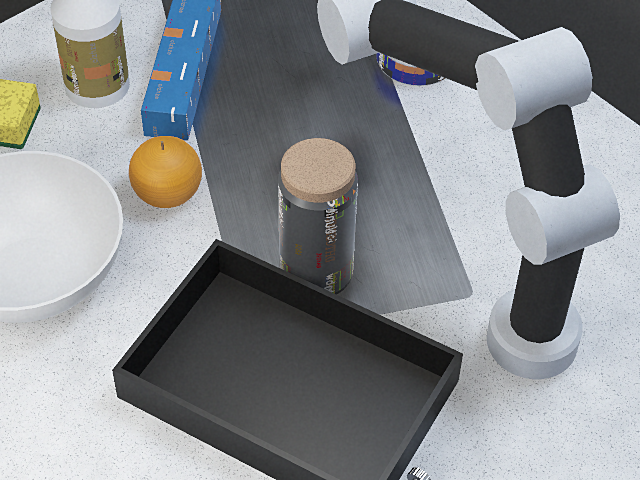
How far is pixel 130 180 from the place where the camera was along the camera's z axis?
1301 millimetres

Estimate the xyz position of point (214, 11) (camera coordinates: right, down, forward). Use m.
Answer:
(-0.111, -0.239, 1.454)

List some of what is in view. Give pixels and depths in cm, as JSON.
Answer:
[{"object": "box", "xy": [180, 68], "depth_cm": 139.0}]

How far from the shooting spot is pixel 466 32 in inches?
42.78

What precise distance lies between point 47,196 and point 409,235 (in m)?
0.342

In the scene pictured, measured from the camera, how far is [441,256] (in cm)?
129.5

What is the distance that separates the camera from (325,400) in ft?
3.911

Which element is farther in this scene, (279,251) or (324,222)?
(279,251)

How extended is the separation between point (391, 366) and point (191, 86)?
1.186 feet

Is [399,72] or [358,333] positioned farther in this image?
[399,72]

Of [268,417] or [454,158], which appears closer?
[268,417]

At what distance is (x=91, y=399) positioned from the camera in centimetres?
119.3

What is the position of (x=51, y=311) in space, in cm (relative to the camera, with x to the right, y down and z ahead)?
(-23.0, 6.1, 118.8)

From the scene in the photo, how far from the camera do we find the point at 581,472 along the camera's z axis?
3.791 ft

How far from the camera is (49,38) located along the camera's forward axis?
1.470 meters

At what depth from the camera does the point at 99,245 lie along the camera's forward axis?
1.274 m

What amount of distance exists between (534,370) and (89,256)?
0.416m

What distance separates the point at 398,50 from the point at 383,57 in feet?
0.978
